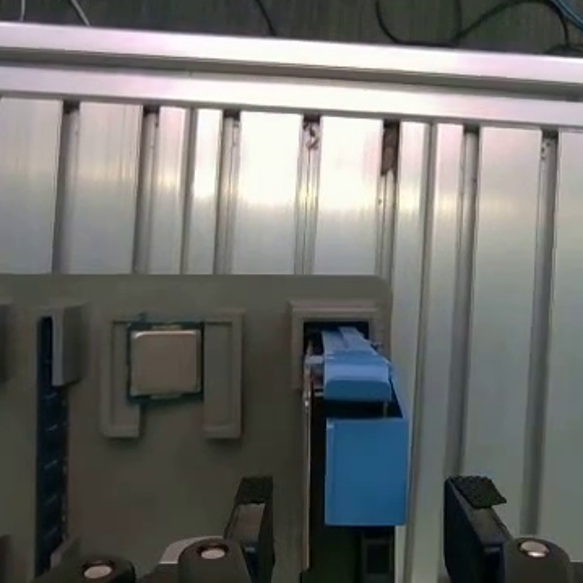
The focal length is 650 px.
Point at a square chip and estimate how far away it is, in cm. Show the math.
Pixel: (164, 362)
Edges: (165, 325), (165, 397)
Apparent span = 397 − 325 = 72 px
Physical span ≈ 3.3 cm
Depth = focal length × physical span ÷ apparent span = 650 × 3.3 ÷ 72 = 29.8 cm
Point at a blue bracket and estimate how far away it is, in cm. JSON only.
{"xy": [362, 452], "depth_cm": 15.9}
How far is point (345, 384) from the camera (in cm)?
15.6
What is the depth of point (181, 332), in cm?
30.1
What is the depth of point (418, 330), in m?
0.320
